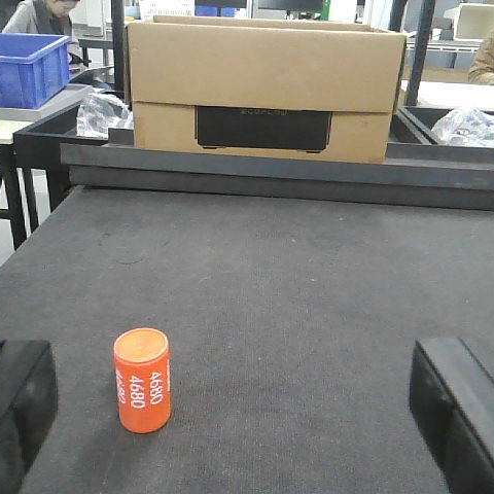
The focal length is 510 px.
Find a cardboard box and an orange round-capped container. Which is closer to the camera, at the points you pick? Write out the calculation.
Cardboard box: pixel (224, 86), depth ~ 89.3 cm
Orange round-capped container: pixel (142, 347), depth ~ 43.5 cm
Compare the depths: 43.5 < 89.3
Closer to the camera: orange round-capped container
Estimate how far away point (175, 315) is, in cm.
61.0
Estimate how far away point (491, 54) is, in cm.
262.9
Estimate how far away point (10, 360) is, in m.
0.098
